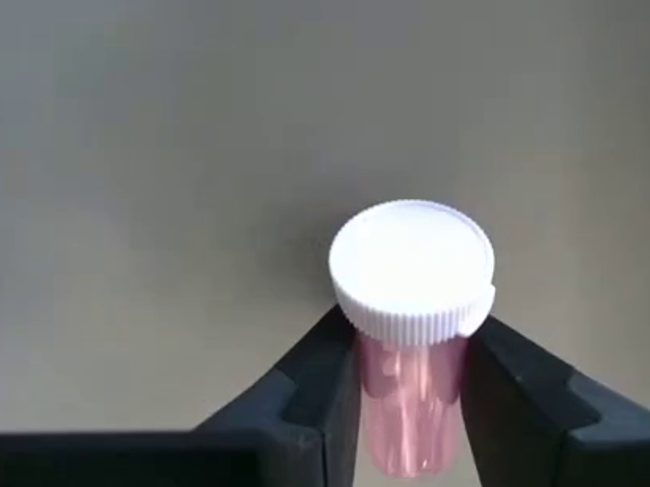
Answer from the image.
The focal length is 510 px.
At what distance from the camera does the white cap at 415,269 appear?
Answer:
80 mm
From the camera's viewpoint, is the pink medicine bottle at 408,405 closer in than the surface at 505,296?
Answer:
yes
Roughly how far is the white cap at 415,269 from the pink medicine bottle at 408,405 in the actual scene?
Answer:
31 mm
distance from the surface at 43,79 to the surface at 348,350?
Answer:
70 mm
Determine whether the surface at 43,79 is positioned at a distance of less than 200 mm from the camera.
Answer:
yes
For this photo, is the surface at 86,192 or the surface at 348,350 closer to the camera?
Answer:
the surface at 348,350
